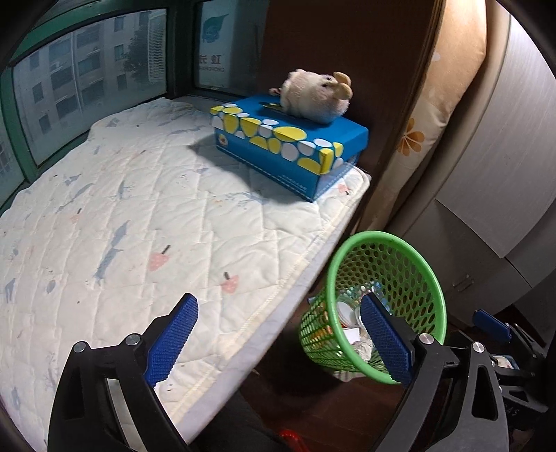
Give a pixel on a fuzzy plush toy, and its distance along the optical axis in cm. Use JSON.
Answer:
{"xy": [315, 95], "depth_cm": 23.7}

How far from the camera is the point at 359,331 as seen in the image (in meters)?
0.446

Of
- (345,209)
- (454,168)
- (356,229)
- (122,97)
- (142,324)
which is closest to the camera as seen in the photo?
(142,324)

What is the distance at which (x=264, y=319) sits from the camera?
20.2 centimetres

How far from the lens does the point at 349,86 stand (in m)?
0.222

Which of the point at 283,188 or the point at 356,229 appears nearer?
the point at 283,188

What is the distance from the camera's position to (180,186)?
299mm

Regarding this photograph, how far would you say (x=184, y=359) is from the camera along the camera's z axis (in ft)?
0.526

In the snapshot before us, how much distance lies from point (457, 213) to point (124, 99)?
1.150 meters

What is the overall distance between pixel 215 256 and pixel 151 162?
252 mm

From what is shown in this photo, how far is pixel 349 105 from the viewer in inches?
12.48

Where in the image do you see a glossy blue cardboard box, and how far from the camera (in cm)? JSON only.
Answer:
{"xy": [290, 146], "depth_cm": 25.1}

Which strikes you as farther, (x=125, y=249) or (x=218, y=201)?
(x=218, y=201)

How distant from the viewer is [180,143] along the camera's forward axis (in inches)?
14.91

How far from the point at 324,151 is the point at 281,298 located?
6.74 inches

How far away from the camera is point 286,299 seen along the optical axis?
0.220m

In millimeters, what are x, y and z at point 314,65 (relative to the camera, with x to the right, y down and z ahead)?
(67, -314, 295)

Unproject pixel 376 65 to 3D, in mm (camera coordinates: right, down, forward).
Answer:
(165, -283, 241)

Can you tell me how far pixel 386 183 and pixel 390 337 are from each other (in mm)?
753
